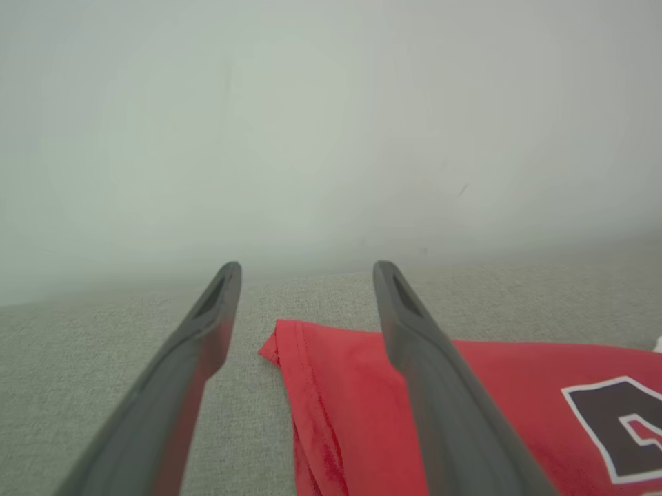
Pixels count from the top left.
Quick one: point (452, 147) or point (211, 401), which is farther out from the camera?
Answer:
point (452, 147)
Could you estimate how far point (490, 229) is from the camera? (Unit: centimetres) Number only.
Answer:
45.9
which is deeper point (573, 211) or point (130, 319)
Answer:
point (573, 211)
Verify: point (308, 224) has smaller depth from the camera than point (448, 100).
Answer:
No.
